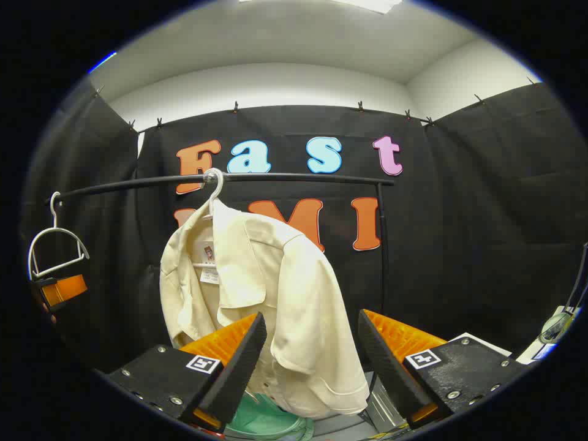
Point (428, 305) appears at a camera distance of 99.4 cm.
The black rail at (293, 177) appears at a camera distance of 41.1 cm.
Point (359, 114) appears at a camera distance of 108.4 cm.
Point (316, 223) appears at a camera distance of 101.4 cm.
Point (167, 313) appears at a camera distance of 29.5 cm.
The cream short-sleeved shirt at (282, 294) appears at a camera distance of 25.6 cm.
